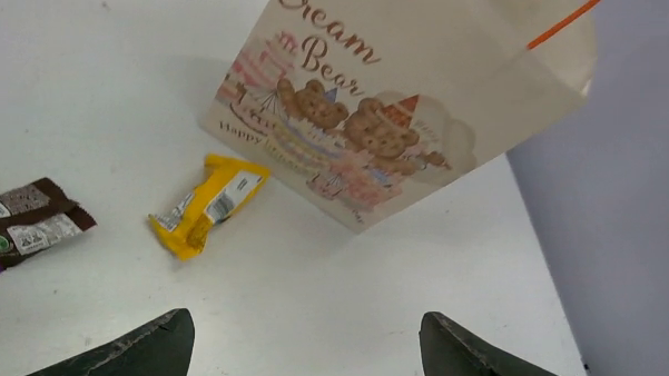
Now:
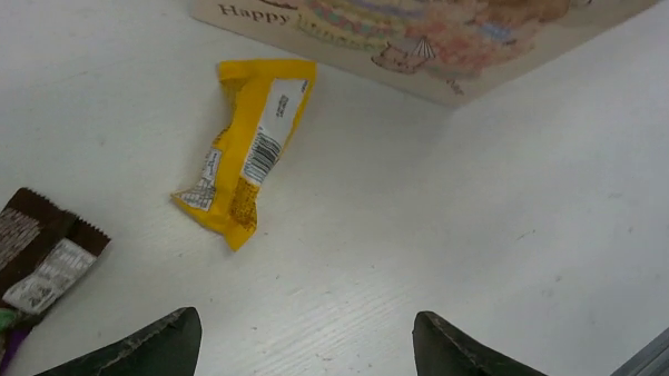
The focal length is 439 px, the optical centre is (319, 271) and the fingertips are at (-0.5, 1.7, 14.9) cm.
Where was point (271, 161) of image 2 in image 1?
[225, 211]
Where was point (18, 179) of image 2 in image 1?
[46, 172]
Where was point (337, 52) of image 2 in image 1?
[285, 172]
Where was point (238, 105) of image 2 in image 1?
[214, 174]
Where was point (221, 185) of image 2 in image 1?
[187, 216]
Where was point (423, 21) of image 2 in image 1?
[340, 162]
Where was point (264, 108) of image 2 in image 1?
[230, 180]
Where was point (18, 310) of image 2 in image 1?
[12, 243]
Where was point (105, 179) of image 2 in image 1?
[105, 192]
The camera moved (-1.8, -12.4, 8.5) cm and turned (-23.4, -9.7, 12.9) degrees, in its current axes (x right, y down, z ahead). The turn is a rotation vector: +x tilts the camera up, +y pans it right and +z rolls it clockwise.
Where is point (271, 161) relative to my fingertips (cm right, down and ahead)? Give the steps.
In image 1: (225, 211)
Lens distortion: small
Corrected for the turn = (225, 211) rotated by (23.4, 9.7, -12.9) degrees = (259, 30)
Disparity in y = 30 - 161 = -131 px
Pixels from centre = 30 - 271 = -241 px
Depth = (focal length · move down - pixels from centre · move ahead) / disparity = (439 · (-12.4) - (-241) · 8.5) / (-131) = (-5443.6 - (-2048.5)) / (-131) = -3395.1 / (-131) = 25.9 cm
Right of the camera = (x - centre x) · depth / focal length = (271 - 319) · 25.9 / 439 = -2.8 cm
Down from the camera = (y - centre y) · depth / focal length = (161 - 271) · 25.9 / 439 = -6.5 cm
From the fingertips = (right, down, depth) - fingertips = (-2.8, -6.5, 25.9) - (-0.5, 1.7, 14.9) = (-2.3, -8.2, 11.0) cm
Between the fingers? no
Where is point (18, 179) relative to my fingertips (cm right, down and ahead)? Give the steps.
In image 1: (46, 172)
Lens distortion: small
Corrected for the turn = (46, 172) rotated by (23.4, 9.7, -12.9) degrees = (71, 40)
Disparity in y = 40 - 179 = -139 px
Pixels from centre = 40 - 271 = -231 px
Depth = (focal length · move down - pixels from centre · move ahead) / disparity = (439 · (-12.4) - (-231) · 8.5) / (-139) = (-5443.6 - (-1963.5)) / (-139) = -3480.1 / (-139) = 25.0 cm
Right of the camera ≈ -17.4 cm
Down from the camera ≈ -5.3 cm
From the fingertips = (right, down, depth) - fingertips = (-17.4, -5.3, 25.0) - (-0.5, 1.7, 14.9) = (-16.9, -7.0, 10.1) cm
Between the fingers? no
